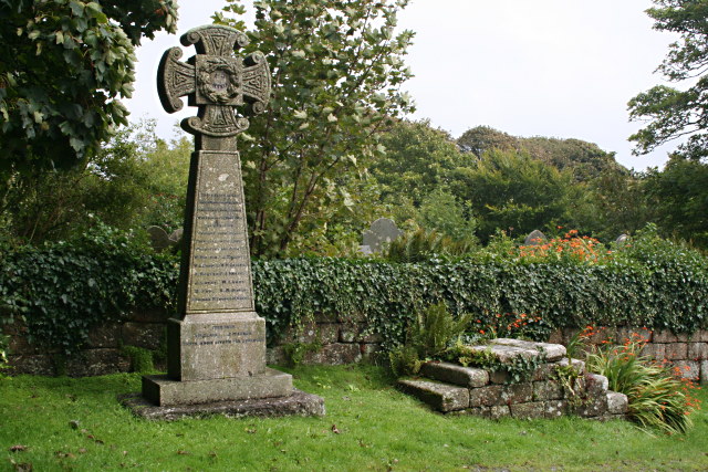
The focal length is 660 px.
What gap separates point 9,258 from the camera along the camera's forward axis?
6637mm

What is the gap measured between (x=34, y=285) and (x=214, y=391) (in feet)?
7.40

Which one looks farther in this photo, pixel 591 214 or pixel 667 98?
pixel 591 214

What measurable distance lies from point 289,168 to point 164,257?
6.34 feet

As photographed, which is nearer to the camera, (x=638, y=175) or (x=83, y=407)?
(x=83, y=407)

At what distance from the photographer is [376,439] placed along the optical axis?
5996 millimetres

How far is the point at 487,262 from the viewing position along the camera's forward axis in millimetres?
9547

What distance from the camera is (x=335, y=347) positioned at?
8406 mm

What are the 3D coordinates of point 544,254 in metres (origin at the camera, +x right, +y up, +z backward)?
(3.31, -0.33, -11.45)

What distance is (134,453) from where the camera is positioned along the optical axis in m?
4.99

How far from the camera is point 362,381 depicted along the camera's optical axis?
8.09 m

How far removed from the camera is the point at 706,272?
11.9 m

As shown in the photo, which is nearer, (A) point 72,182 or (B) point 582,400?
(B) point 582,400

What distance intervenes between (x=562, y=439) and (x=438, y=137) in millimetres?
28268

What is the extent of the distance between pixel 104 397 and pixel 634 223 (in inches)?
838

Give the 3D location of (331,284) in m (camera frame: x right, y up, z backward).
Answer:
(-0.28, -0.60, -8.16)

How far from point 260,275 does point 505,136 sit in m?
37.5

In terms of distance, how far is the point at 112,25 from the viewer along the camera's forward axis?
18.3 feet

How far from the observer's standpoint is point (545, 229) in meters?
27.9

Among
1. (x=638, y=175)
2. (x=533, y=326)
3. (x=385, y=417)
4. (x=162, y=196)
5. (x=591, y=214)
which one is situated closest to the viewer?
(x=385, y=417)

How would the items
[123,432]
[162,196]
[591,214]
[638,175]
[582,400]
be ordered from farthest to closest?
[591,214] > [638,175] > [162,196] > [582,400] > [123,432]

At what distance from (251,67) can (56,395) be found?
3.76 metres

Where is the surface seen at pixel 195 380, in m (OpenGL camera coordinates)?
(-1.47, -1.34, -6.11)
